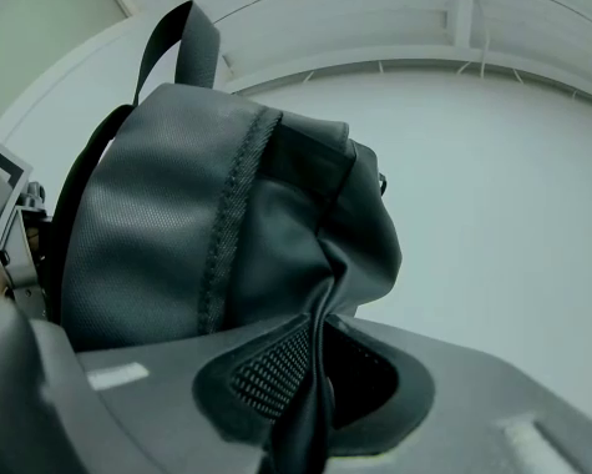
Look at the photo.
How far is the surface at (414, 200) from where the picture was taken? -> 21.3 in.
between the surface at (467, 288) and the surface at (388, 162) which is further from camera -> The surface at (388, 162).
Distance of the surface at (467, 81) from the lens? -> 25.9 in.
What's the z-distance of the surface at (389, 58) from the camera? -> 31.9 in.
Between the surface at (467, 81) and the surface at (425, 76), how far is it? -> 11.2 in.
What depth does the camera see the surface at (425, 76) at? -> 31.0 in.
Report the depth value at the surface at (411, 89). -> 30.7 in.
